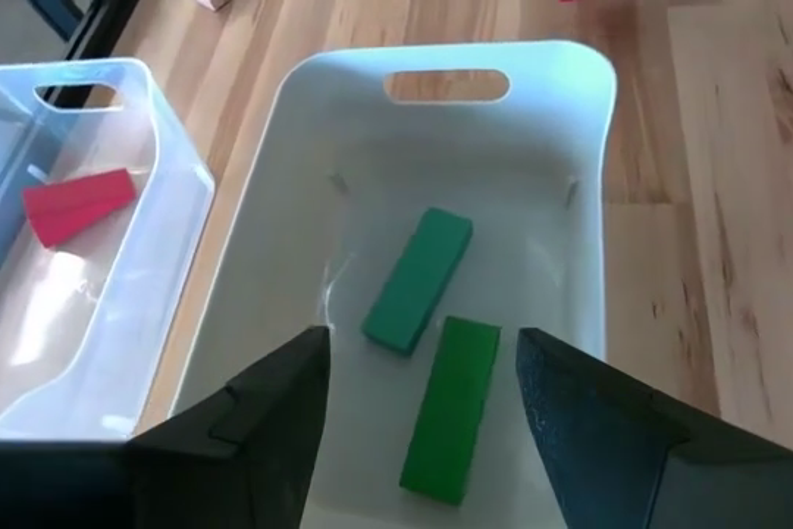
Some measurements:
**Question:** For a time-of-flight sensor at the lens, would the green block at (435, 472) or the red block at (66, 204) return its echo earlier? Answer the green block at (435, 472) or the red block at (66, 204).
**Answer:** The green block.

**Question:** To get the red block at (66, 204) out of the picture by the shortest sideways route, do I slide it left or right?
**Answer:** Left.

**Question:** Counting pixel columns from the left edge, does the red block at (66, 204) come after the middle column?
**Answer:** No.

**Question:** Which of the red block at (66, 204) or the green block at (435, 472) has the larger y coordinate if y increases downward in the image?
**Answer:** The green block.

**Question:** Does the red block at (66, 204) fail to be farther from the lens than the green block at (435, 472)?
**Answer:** No.

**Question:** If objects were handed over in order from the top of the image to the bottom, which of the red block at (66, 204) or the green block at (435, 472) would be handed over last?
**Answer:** The green block.

